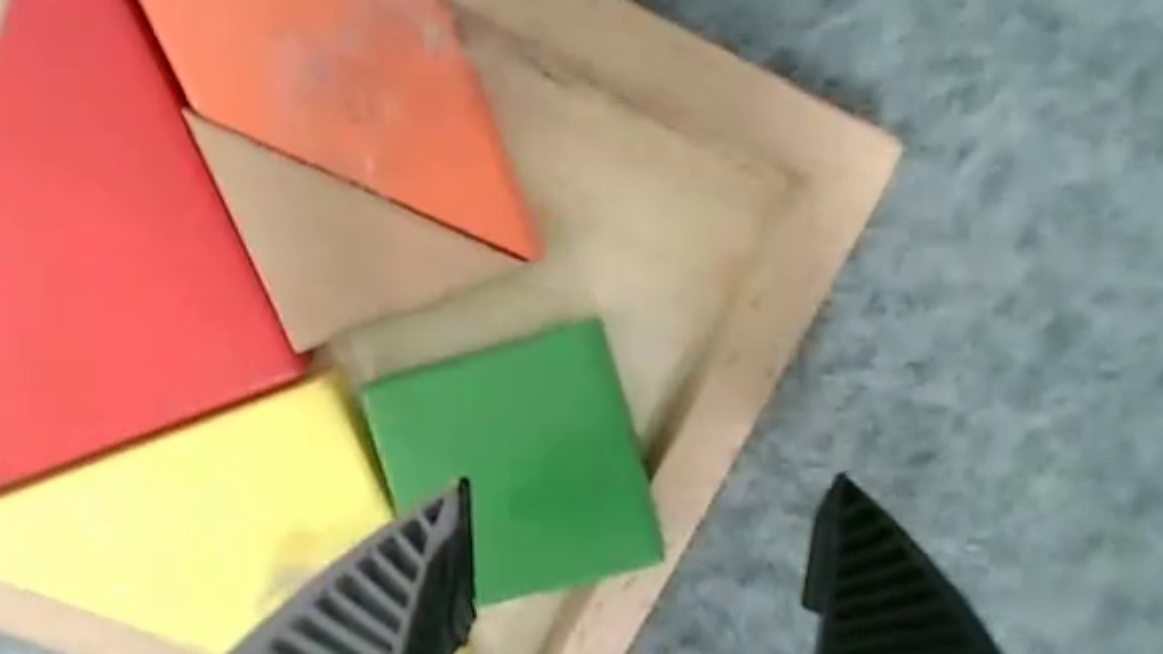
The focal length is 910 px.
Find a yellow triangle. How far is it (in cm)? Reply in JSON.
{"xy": [168, 523], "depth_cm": 13.4}
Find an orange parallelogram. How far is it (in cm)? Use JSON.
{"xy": [334, 69], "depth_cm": 11.7}
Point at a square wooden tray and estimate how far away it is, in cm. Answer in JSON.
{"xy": [818, 212], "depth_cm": 12.4}
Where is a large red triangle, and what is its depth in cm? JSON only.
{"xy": [69, 273], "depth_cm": 12.3}
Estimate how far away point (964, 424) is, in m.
0.14
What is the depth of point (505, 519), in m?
0.14
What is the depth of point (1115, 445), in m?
0.15
